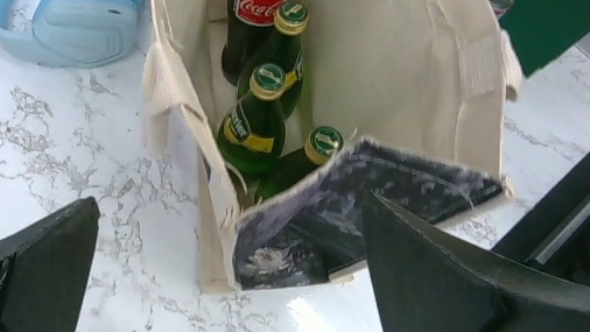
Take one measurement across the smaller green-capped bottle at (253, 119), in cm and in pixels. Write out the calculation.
Real size ≈ 5.8 cm
Opposite edges: (233, 107), (285, 139)
Size in the image = √((285 − 233)² + (139 − 107)²) = 61 px
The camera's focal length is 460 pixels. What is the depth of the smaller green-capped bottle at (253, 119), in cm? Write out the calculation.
Distance = focal length × real size ÷ size in the image = 460 × 5.8 ÷ 61 = 43.7 cm
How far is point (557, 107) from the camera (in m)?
0.604
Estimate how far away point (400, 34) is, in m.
0.331
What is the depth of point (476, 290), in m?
0.078
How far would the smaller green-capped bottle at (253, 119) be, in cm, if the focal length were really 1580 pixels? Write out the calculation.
Distance = focal length × real size ÷ size in the image = 1580 × 5.8 ÷ 61 = 150.2 cm
